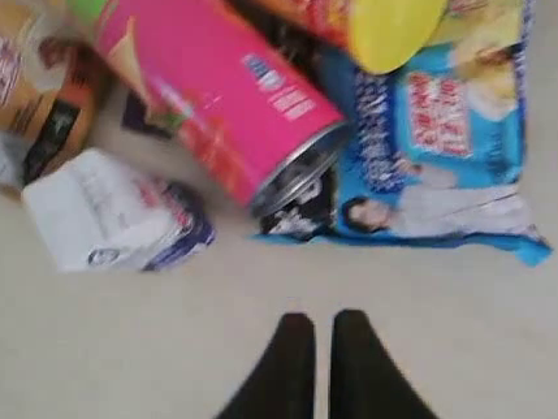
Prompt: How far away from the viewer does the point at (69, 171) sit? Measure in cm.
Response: Maybe 29.9 centimetres.

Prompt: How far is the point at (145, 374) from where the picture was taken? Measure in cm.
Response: The point at (145, 374) sits about 38.8 centimetres away.

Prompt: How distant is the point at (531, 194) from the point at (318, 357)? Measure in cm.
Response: Roughly 27.2 centimetres in a straight line.

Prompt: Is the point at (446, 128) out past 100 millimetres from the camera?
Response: yep

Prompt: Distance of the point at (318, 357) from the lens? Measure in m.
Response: It's roughly 0.097 metres from the lens.

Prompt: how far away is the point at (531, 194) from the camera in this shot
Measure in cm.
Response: It's 33.5 centimetres away.

